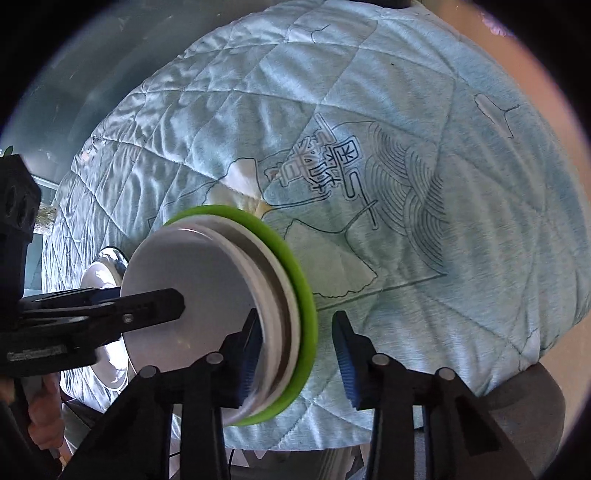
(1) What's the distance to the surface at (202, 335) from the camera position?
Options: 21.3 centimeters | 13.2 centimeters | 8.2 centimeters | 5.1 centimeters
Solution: 13.2 centimeters
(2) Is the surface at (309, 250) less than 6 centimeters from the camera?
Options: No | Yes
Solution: No
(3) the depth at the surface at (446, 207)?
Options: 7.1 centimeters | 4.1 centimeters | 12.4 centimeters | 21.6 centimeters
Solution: 12.4 centimeters
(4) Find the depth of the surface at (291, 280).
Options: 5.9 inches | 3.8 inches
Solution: 3.8 inches
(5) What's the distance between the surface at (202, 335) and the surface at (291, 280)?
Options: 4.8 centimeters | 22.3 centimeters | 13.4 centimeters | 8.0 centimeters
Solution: 8.0 centimeters
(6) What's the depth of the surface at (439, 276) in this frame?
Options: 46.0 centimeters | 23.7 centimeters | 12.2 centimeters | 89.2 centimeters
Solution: 12.2 centimeters
